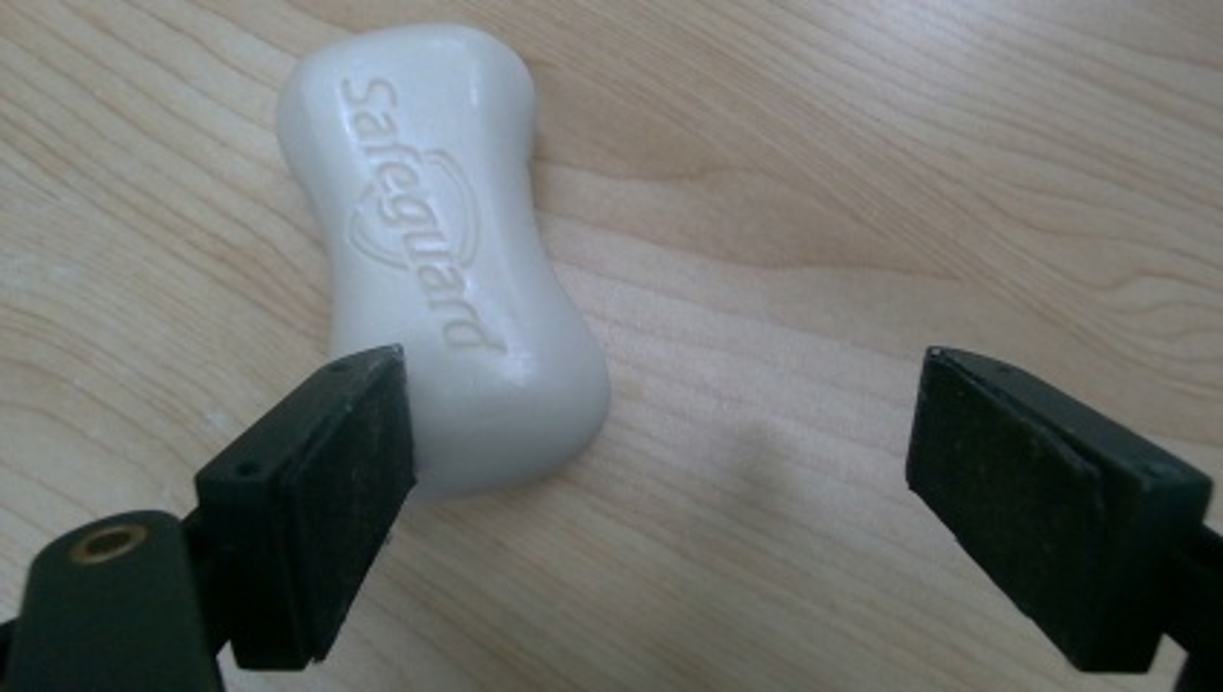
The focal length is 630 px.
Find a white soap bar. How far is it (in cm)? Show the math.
Location: (405, 113)
Endpoints: (335, 286), (536, 234)
Apparent size = sqrt((536 - 335)**2 + (286 - 234)**2) = 208 px
True size ~ 3.6 cm
Depth = focal length * true size / apparent size = 630 * 3.6 / 208 = 10.9 cm
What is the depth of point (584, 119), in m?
0.147
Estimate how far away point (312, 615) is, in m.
0.066
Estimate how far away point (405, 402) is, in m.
0.100
